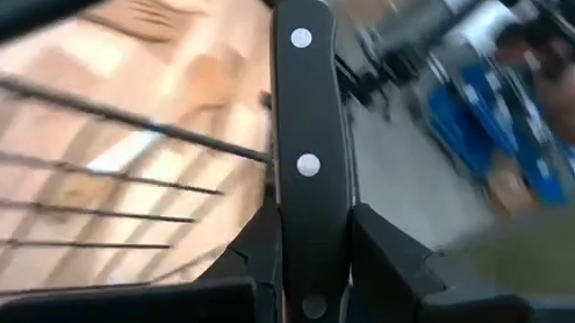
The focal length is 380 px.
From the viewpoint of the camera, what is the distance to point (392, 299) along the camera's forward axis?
0.077m

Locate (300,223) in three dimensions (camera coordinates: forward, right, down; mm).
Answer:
(100, 3, 16)

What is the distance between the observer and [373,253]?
0.276 feet

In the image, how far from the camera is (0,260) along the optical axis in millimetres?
210

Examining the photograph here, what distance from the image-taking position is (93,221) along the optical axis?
0.260 meters

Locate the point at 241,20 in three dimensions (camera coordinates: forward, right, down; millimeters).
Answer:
(603, -75, -227)

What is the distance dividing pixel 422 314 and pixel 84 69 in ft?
1.106

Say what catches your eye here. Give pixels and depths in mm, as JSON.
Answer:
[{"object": "black-handled knife", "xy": [308, 166], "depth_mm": 103}]

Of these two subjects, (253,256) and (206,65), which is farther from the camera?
(206,65)

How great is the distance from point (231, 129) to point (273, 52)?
0.330 meters

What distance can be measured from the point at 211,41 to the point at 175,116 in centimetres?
17.4

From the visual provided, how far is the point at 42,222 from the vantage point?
23.5 cm

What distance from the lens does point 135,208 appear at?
290mm

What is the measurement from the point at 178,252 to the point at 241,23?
1.361ft

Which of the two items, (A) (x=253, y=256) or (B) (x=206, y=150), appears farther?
(B) (x=206, y=150)

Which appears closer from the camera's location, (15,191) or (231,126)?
(15,191)

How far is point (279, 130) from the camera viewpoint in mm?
105

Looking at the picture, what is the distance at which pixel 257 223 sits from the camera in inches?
3.58
